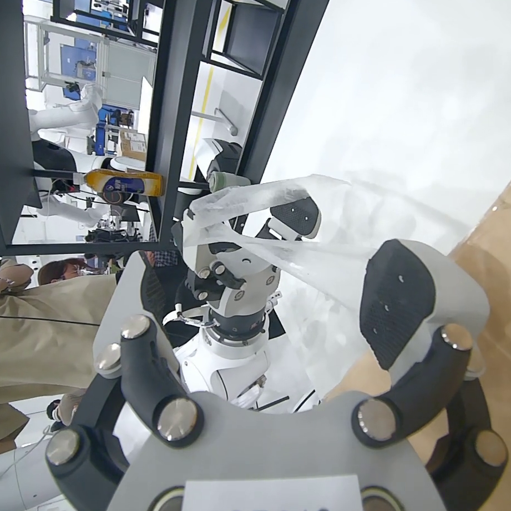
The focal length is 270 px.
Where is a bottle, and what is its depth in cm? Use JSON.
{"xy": [105, 181], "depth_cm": 65.9}
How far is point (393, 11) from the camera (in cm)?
29.6
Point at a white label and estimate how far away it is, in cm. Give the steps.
Position in the image: (317, 496)
Endpoints: (183, 496), (360, 496)
Apparent size = 360 - 183 = 177 px
Real size: about 3.4 cm
Distance = focal length * real size / apparent size = 270 * 3.4 / 177 = 5.2 cm
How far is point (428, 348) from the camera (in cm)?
6.8
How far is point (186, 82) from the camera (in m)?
0.479
